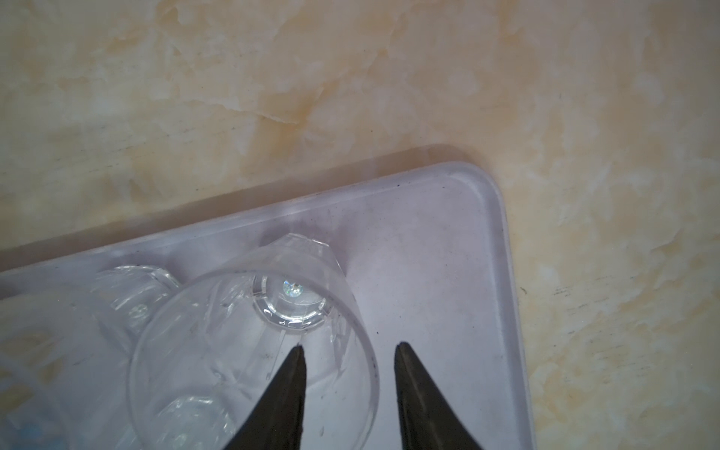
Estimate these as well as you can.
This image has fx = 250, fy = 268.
**The spot at pixel 476,414 vs the spot at pixel 157,169: is the first one nearer the camera? (yes/no)**
No

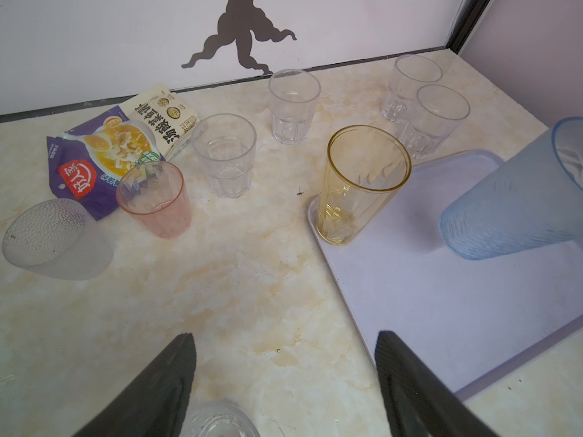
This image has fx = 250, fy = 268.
**The spot at pixel 568,334 vs the spot at pixel 406,133: is the first one nearer the camera? (yes/no)**
Yes

